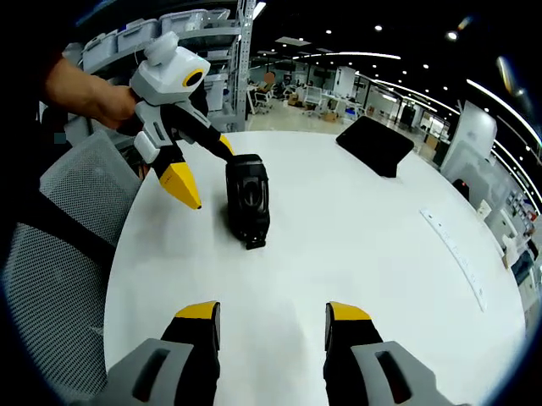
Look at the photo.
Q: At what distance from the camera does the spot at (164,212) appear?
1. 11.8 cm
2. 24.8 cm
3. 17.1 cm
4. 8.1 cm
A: 2
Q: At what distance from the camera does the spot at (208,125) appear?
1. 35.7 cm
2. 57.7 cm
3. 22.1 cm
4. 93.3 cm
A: 3
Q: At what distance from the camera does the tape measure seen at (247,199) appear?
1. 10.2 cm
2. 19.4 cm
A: 2
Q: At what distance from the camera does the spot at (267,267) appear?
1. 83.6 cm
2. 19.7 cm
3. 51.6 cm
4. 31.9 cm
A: 2
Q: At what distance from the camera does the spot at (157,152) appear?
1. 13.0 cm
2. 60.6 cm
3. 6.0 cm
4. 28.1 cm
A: 1
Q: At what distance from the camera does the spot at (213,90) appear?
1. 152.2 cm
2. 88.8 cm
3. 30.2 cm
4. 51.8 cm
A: 2
